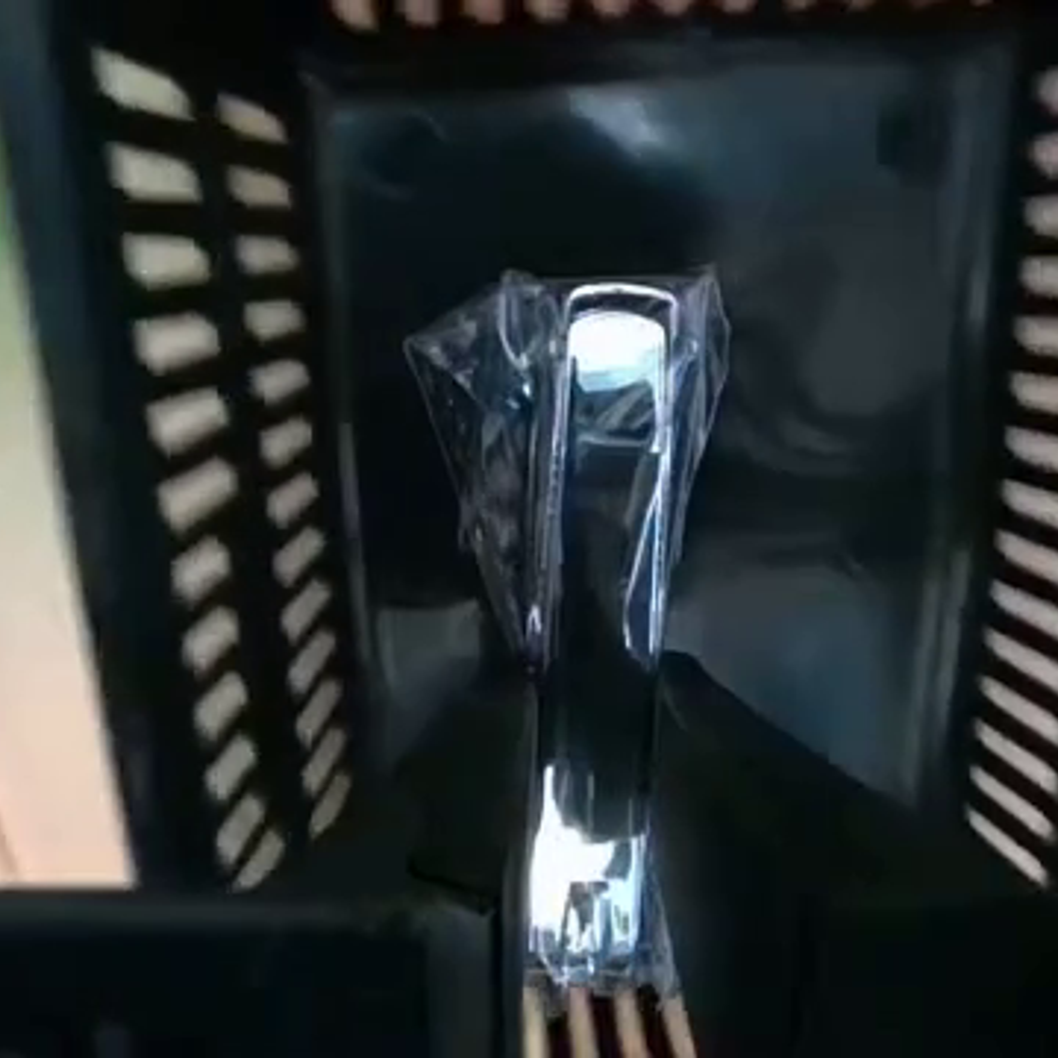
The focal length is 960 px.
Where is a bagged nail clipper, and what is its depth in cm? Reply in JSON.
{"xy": [568, 368], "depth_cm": 9.1}
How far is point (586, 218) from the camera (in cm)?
12.0
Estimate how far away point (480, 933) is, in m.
0.053
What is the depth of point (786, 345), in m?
0.125
